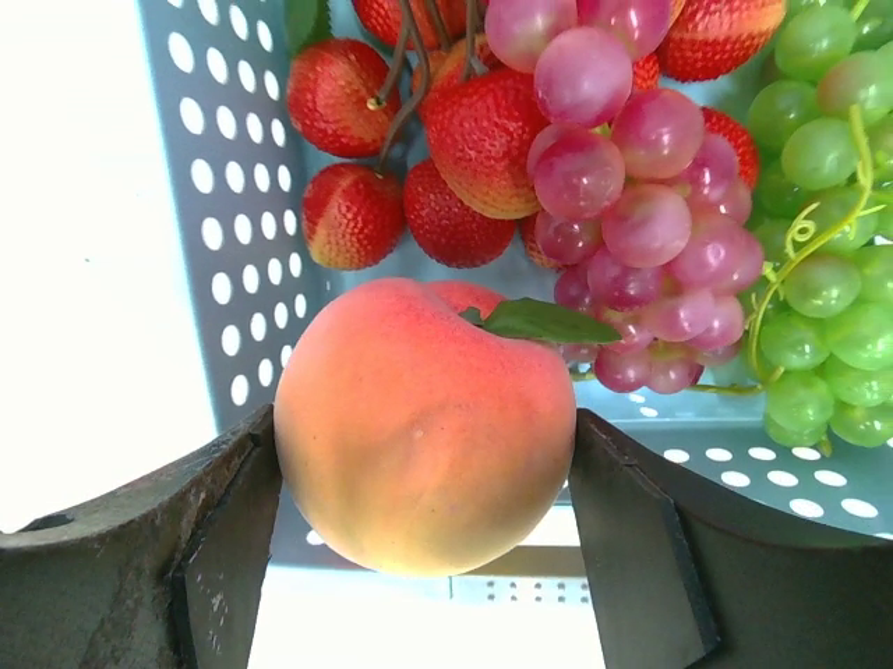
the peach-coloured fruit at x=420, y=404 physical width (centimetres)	7
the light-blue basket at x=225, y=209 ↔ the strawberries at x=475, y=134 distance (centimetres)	7
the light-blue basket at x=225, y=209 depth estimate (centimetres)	15
